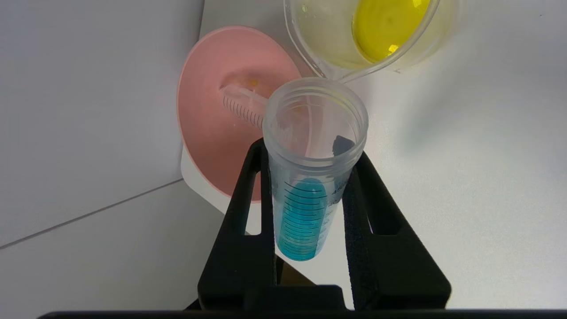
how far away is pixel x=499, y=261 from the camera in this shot 23.3 centimeters
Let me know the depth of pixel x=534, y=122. 19.9 centimeters
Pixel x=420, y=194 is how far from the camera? 25.4 centimeters
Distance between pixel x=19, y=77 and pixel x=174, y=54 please 14.5 centimeters
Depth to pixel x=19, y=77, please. 22.3 centimeters
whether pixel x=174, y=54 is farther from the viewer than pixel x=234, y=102 Yes
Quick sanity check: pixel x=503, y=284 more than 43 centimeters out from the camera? No
